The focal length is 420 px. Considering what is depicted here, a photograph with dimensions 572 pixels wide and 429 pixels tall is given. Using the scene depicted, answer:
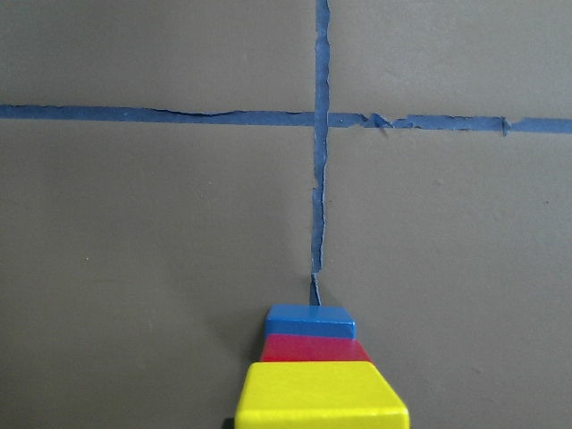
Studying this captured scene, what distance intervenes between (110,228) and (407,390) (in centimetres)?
22.6

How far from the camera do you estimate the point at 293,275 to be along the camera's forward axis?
0.913 ft

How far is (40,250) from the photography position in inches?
11.06

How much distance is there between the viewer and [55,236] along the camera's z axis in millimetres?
282

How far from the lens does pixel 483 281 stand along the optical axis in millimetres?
277

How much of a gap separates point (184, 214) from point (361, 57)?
162mm

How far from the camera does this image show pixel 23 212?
0.928ft

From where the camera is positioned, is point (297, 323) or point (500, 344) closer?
point (297, 323)

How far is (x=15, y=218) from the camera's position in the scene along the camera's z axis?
283mm

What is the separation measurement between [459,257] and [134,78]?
0.253 meters

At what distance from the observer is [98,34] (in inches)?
11.40

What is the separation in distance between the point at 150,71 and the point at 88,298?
16.1 cm

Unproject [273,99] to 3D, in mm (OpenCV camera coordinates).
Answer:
(-9, -81, 285)

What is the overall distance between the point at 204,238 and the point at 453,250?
168 mm

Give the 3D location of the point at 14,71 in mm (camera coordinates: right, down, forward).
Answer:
(-190, -101, 288)

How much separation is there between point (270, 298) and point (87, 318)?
0.123 meters

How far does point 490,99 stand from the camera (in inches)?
11.18

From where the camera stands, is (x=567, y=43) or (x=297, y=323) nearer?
(x=297, y=323)

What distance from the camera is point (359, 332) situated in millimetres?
276

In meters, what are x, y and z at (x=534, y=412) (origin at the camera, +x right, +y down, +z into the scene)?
(0.163, 0.128, 0.271)
